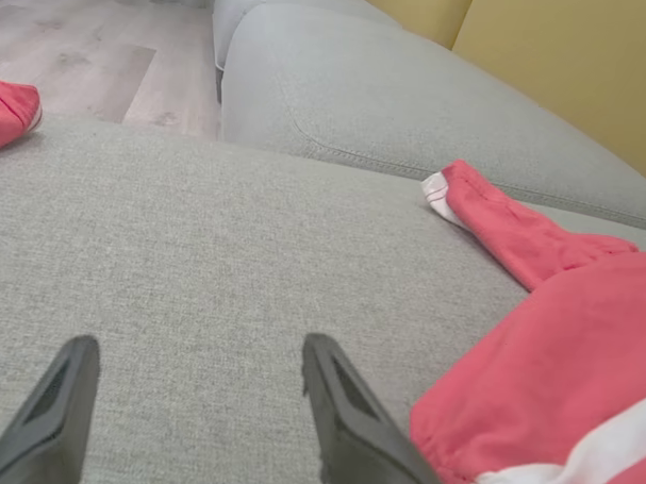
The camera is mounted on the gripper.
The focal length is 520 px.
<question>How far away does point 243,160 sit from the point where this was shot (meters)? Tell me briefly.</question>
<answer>Roughly 0.375 m from the viewpoint.</answer>
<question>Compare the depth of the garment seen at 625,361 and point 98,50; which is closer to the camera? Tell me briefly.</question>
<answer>The garment seen at 625,361, it seems.</answer>
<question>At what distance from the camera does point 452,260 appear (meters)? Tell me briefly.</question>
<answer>Roughly 0.314 m.</answer>
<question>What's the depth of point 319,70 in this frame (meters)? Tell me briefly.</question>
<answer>0.819 m from the camera.</answer>
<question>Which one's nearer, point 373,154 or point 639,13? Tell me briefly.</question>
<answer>Point 373,154, it seems.</answer>
